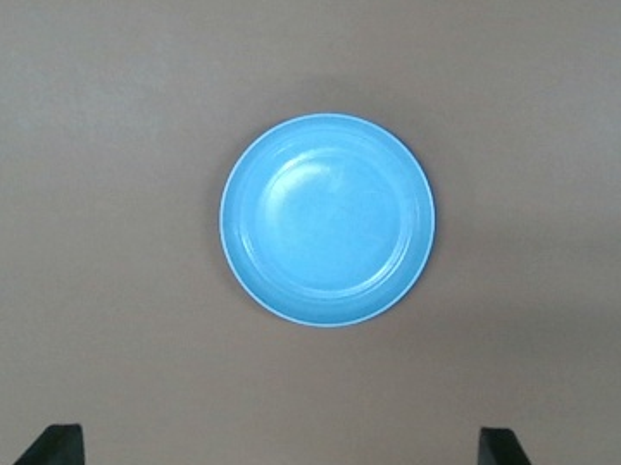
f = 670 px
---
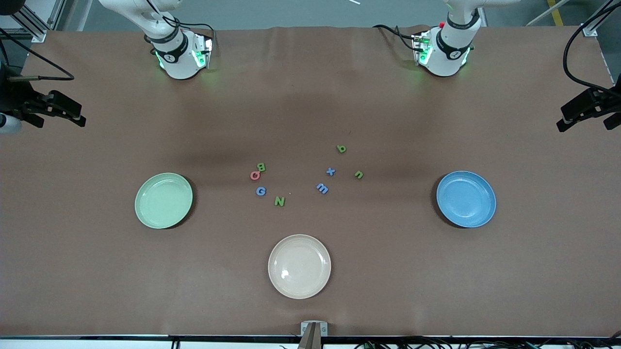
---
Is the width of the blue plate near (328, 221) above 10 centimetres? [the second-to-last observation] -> yes
